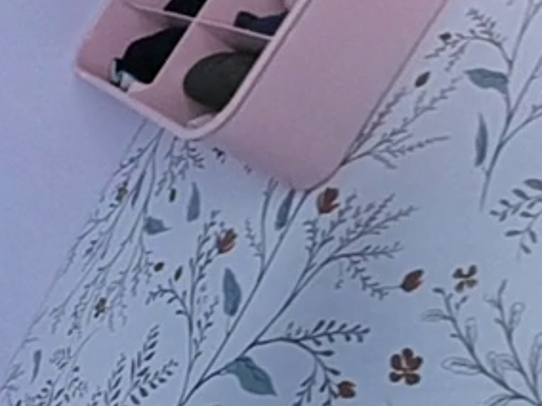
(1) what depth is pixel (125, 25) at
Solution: roughly 18.3 in
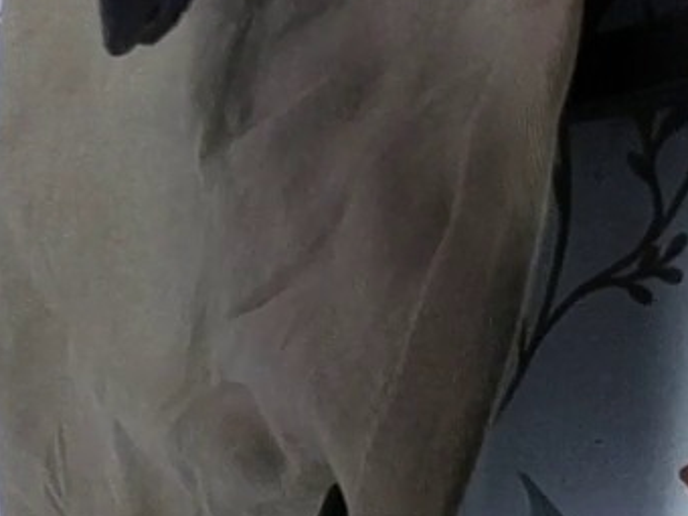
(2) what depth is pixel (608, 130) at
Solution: roughly 4.0 in
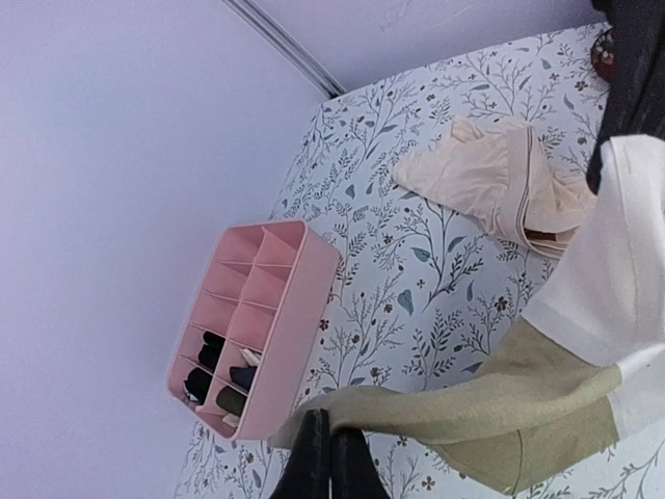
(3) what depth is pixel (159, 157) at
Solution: roughly 21.1 in
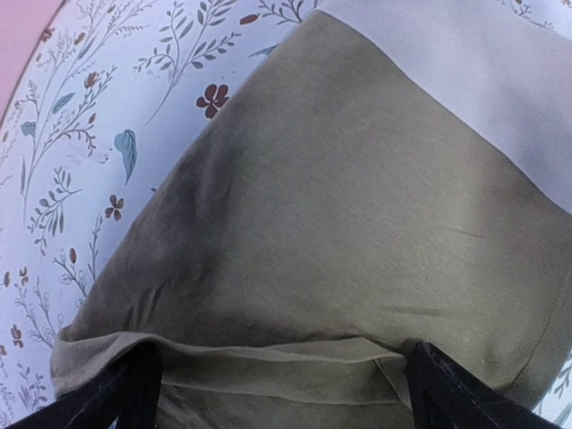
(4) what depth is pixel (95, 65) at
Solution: roughly 5.9 in
